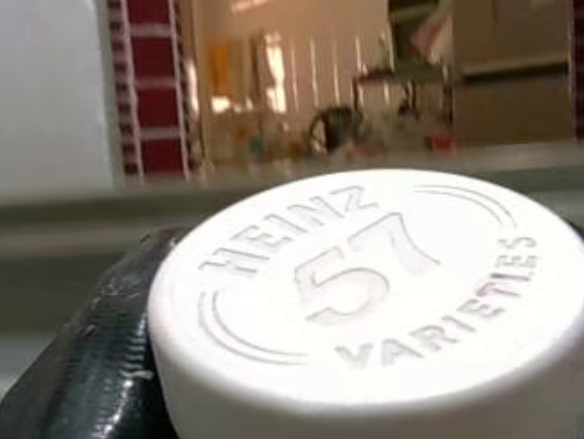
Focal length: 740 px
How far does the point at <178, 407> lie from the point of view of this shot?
62mm

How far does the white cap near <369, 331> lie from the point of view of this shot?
61mm

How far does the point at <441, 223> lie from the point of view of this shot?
69mm

